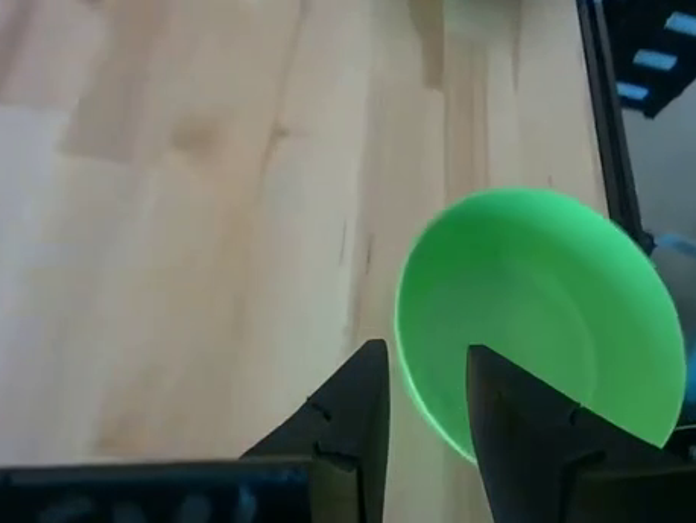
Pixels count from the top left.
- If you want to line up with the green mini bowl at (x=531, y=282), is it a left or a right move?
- Right, no doubt.
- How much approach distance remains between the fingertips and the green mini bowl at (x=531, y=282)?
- I'd say 0.132 m.
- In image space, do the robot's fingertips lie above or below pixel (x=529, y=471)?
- The robot's fingertips appear above pixel (x=529, y=471) in the image.
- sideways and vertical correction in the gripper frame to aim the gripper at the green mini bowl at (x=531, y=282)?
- It's 0.060 m right and 0.029 m down.
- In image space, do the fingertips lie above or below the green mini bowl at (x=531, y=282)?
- In the image, the fingertips are below the green mini bowl at (x=531, y=282).
